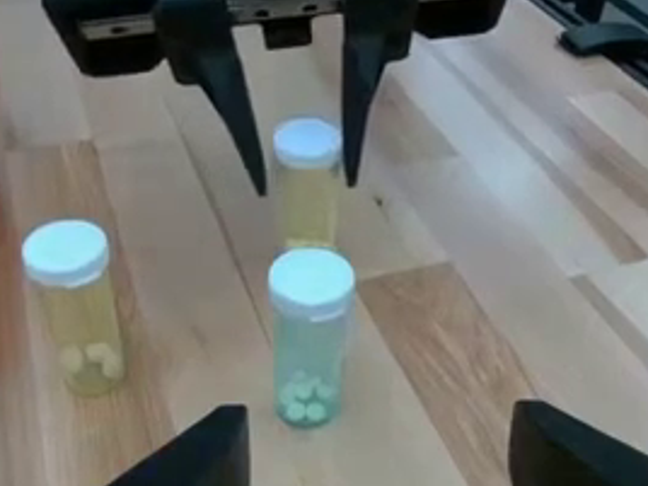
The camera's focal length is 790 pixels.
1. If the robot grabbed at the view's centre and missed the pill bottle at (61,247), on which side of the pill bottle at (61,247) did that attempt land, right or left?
right
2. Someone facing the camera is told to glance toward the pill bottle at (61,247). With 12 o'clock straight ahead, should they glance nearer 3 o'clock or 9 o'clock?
3 o'clock
